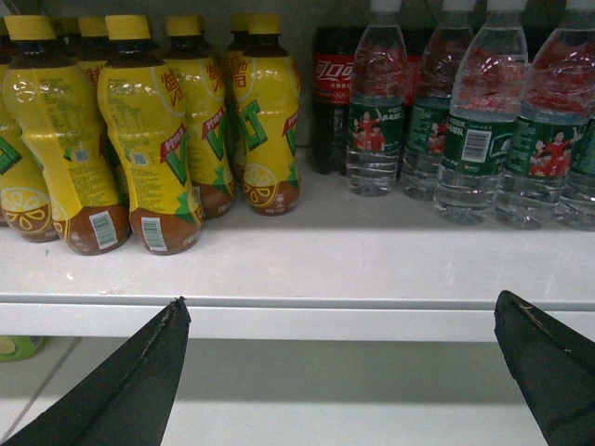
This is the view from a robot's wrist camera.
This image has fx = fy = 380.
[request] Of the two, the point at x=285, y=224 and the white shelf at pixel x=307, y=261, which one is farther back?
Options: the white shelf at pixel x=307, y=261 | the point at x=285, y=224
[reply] the point at x=285, y=224
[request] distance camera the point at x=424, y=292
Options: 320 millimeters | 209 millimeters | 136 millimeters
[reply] 320 millimeters
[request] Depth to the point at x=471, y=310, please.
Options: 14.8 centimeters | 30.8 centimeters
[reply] 30.8 centimeters
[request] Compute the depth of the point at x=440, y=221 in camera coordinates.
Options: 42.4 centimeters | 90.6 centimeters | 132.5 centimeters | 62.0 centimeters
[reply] 42.4 centimeters
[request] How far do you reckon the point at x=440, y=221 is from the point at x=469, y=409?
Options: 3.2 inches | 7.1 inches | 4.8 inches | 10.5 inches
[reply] 10.5 inches
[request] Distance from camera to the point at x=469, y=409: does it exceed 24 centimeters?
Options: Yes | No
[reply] Yes
